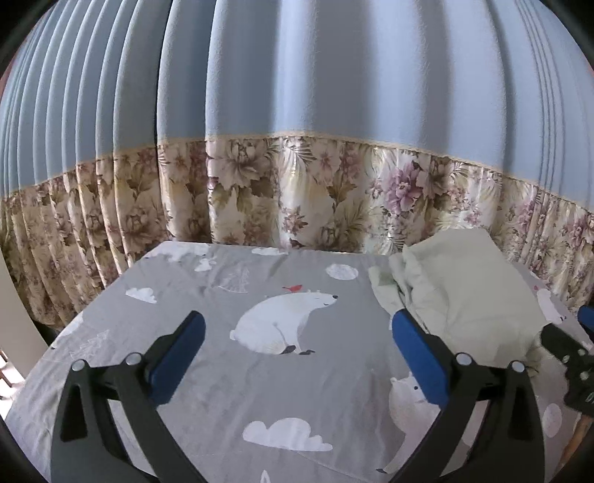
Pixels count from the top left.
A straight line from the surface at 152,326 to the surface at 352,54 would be 63 centimetres long.
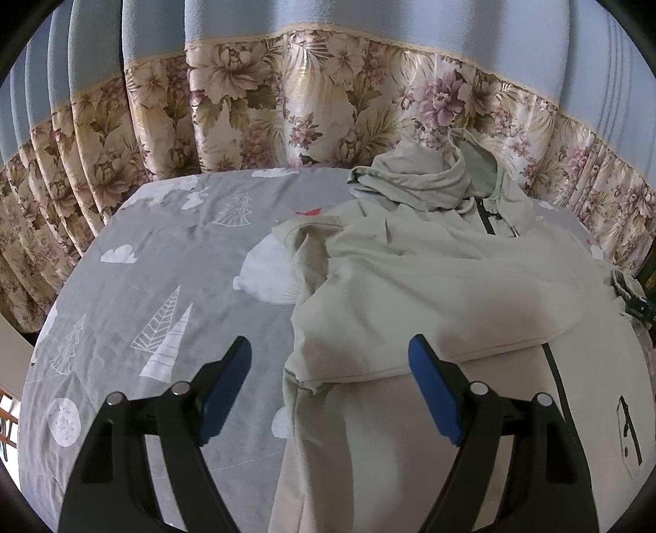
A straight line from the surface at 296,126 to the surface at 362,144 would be 17 centimetres long.
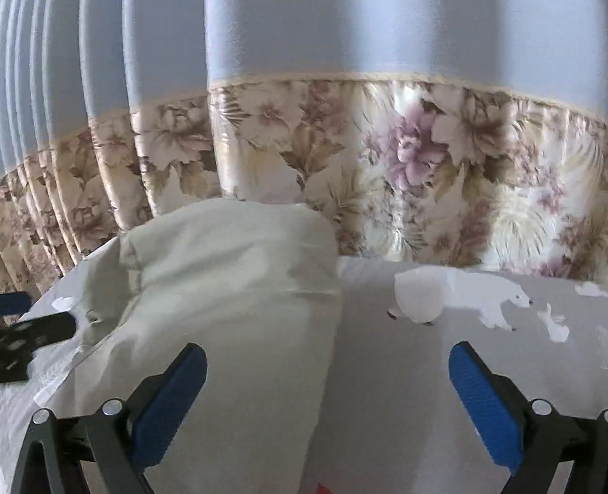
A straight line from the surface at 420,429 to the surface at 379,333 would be 11 centimetres long.
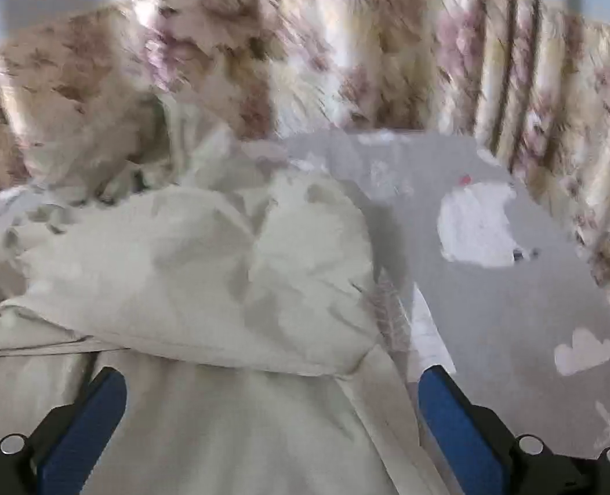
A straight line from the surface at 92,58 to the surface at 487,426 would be 65 centimetres long.
